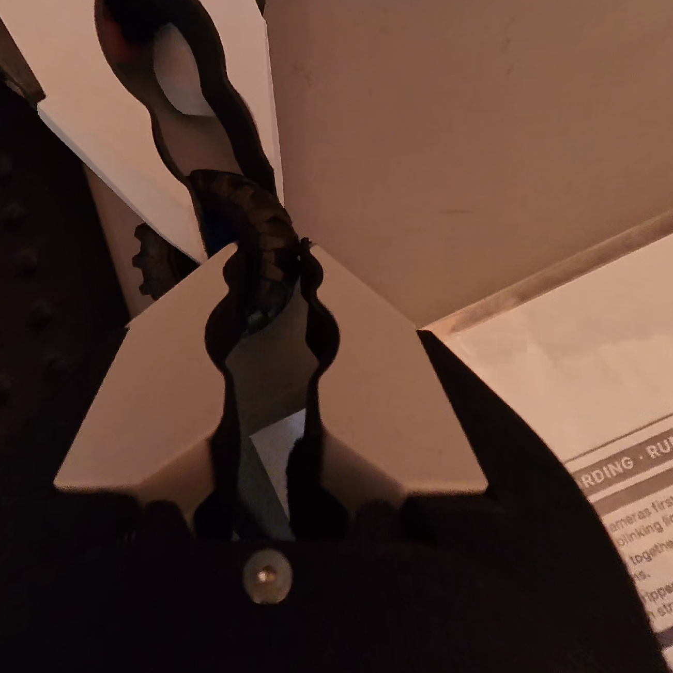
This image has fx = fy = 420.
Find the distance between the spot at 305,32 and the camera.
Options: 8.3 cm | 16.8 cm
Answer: 16.8 cm
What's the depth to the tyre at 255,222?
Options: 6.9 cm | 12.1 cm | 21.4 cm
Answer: 12.1 cm
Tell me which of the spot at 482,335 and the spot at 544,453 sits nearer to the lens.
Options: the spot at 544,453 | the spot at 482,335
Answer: the spot at 544,453
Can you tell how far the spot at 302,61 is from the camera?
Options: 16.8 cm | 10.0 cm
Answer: 16.8 cm
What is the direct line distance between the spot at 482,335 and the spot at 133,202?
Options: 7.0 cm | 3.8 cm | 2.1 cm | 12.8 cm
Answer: 12.8 cm
